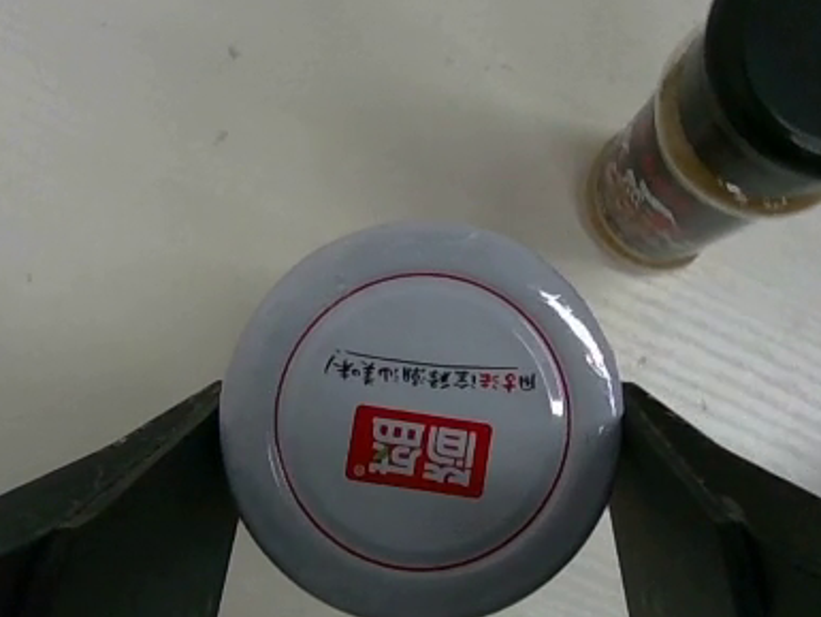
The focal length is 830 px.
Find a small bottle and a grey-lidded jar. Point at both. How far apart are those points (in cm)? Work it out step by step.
Small bottle: pixel (815, 84), depth ≈ 12.6 cm
Grey-lidded jar: pixel (421, 400), depth ≈ 12.2 cm
Offset in the image plane ≈ 7.7 cm
Depth offset = 12.6 - 12.2 = 0.4 cm
Straight-line distance = sqrt(offset in the image plane^2 + depth offset^2) = sqrt(7.7^2 + 0.4^2) = 7.7 cm
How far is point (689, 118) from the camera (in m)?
0.145
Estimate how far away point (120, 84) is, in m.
0.225
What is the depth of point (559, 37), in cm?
23.5
